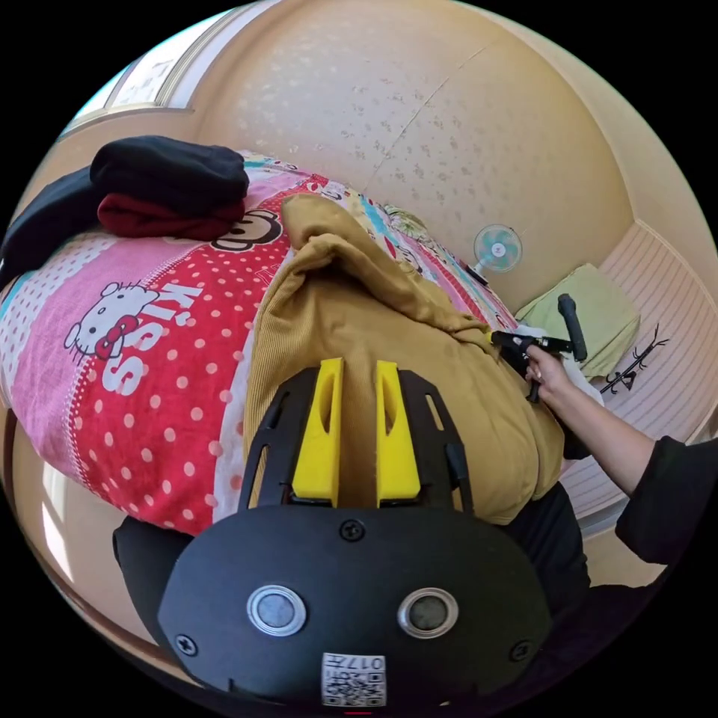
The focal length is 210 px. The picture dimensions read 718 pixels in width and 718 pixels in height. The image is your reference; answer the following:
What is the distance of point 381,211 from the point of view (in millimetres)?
1223

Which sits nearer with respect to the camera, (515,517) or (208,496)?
(208,496)

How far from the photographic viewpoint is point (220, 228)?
0.837ft

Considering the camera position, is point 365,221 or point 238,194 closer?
point 238,194

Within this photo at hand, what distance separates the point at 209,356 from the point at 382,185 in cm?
177.1

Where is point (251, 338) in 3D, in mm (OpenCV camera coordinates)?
(-94, -25, 166)

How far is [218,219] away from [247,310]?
0.23 meters

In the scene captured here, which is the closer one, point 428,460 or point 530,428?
point 428,460

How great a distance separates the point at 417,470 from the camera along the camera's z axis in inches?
2.71

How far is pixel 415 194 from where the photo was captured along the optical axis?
1.28 metres

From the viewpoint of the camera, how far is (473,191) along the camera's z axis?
1211 millimetres

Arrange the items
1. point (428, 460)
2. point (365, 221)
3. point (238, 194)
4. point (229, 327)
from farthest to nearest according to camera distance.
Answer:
1. point (365, 221)
2. point (238, 194)
3. point (229, 327)
4. point (428, 460)

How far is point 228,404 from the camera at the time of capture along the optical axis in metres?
0.13

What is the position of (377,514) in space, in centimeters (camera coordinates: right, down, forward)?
(0.4, 4.1, 5.0)

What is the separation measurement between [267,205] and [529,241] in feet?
7.67

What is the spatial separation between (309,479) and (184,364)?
13.0cm

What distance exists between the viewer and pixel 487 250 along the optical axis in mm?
1379

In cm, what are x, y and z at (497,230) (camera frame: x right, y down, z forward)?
(106.6, -106.2, 123.4)

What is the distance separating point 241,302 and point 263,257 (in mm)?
122

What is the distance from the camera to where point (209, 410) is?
0.12 meters

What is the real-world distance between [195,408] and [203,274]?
15.7 centimetres

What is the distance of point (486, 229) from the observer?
1.28 m

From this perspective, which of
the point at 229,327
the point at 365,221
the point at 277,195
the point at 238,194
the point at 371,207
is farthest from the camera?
the point at 371,207
